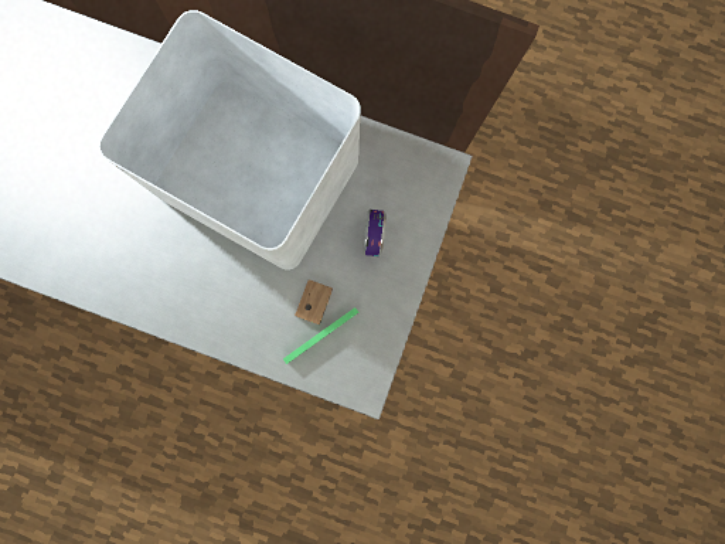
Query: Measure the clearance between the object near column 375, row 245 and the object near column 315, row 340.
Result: 3.8 inches
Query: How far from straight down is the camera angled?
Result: 7 degrees
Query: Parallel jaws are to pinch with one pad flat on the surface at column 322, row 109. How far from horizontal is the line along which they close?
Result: 0 degrees
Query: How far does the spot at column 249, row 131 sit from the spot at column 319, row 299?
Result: 14.1 inches
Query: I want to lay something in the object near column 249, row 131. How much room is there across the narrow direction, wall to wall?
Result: 10.5 inches
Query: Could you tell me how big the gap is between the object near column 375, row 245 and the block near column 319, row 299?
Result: 3.3 inches
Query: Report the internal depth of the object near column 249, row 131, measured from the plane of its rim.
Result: 9.4 inches
